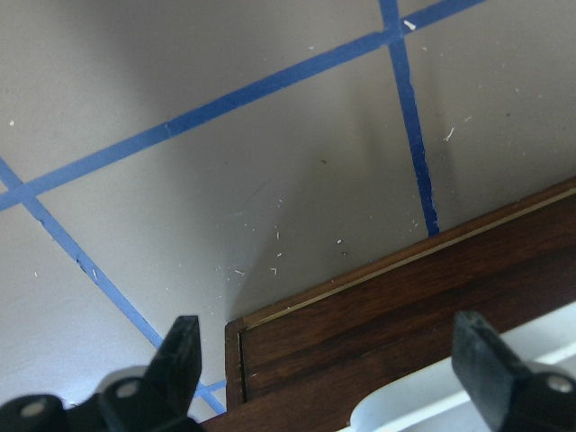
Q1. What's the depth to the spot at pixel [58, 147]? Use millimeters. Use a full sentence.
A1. The range from the camera to the spot at pixel [58, 147] is 242 mm.

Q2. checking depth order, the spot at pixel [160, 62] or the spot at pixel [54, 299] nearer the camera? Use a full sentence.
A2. Of the spot at pixel [160, 62] and the spot at pixel [54, 299], the shallower in depth is the spot at pixel [160, 62].

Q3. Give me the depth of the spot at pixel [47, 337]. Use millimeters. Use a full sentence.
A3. The camera sees the spot at pixel [47, 337] at a depth of 321 mm.

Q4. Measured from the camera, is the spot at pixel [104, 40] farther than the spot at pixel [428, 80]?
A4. No

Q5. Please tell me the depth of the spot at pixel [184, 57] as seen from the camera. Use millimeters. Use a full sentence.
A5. Relative to the camera, the spot at pixel [184, 57] sits at a depth of 227 mm.

